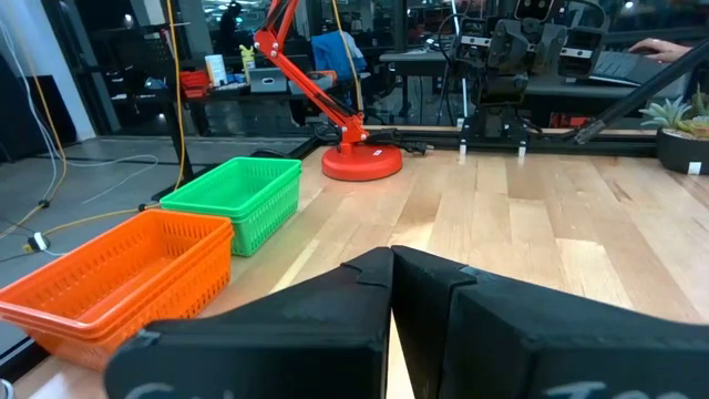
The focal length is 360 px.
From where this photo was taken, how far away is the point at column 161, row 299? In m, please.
approximately 0.293 meters

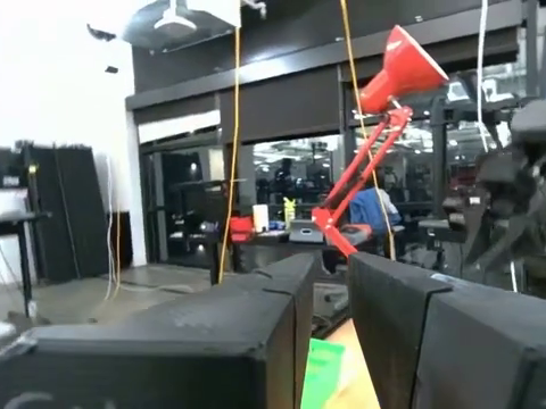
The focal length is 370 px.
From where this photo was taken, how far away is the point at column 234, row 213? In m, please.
approximately 2.791 meters

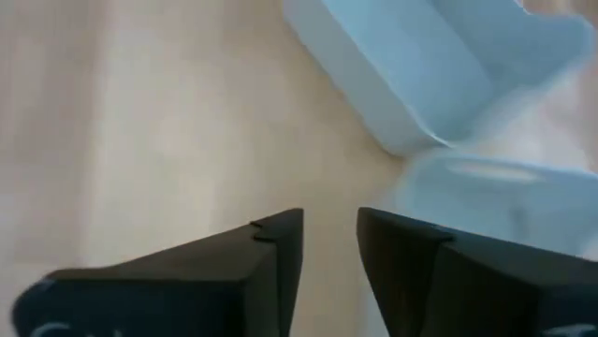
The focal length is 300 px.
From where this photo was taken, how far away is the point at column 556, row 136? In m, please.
approximately 0.283 meters

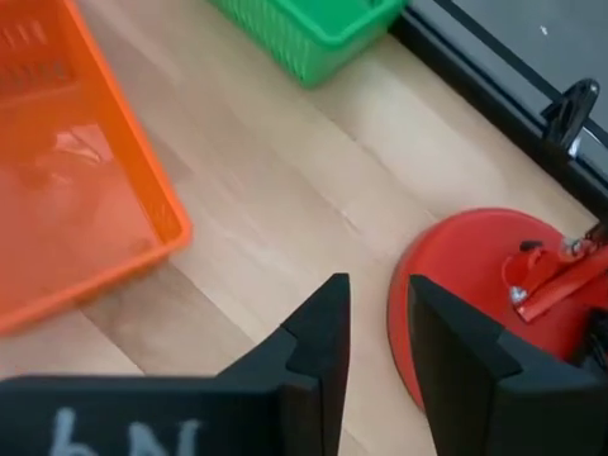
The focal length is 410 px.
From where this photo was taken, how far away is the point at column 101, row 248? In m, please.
approximately 0.234 meters

